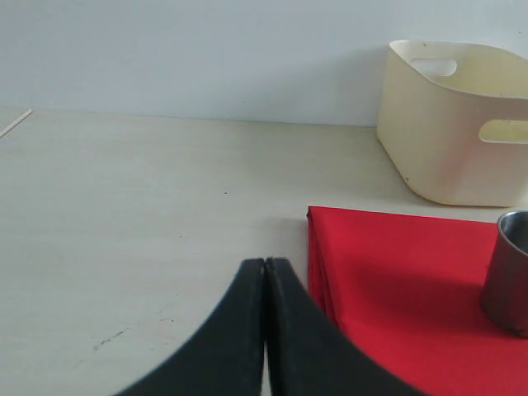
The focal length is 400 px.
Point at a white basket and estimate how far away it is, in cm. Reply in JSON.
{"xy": [454, 119], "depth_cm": 43.4}
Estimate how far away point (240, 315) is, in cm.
8.3
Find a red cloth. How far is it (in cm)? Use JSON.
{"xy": [397, 280], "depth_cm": 35.0}
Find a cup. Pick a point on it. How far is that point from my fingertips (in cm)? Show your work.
Where the fingertips would meet: at (268, 287), depth ≈ 12.0 cm
Cup: at (505, 292), depth ≈ 30.6 cm
Ahead = object depth - fingertip depth = 30.6 - 12.0 = 18.6 cm
Right of the fingertips ≈ 17.9 cm
Down from the fingertips ≈ 5.2 cm
Total distance = √(ahead² + right² + down²) = √(18.6² + 17.9² + 5.2²) = 26.3 cm
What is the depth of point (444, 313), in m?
0.323
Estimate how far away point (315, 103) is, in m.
0.666
